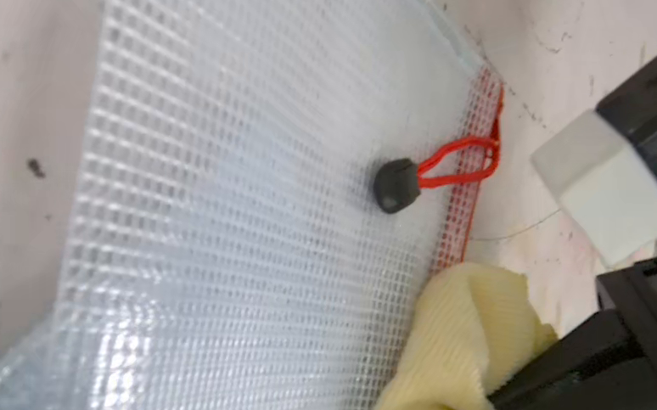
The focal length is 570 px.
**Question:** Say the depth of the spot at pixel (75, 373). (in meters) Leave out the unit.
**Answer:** 0.103

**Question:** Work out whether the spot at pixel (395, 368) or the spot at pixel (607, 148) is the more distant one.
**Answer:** spot at pixel (395, 368)

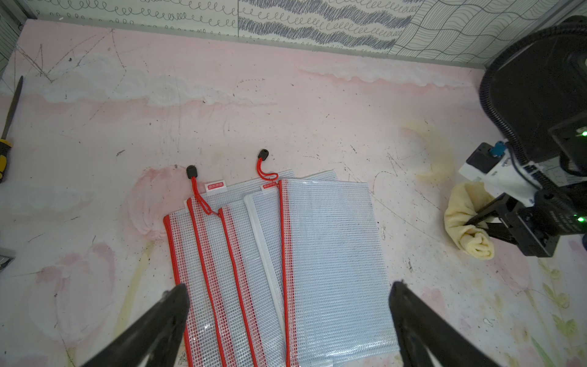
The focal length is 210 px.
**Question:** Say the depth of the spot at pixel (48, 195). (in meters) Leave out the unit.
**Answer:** 0.280

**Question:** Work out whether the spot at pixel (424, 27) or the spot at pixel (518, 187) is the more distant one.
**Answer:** spot at pixel (424, 27)

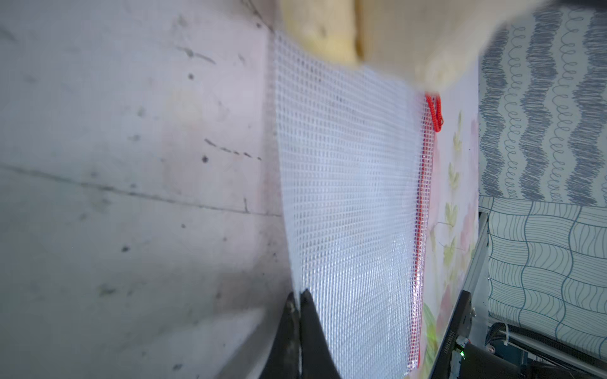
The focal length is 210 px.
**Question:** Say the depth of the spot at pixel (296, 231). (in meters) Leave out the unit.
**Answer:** 0.093

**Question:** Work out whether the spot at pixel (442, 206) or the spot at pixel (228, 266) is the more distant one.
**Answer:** spot at pixel (442, 206)

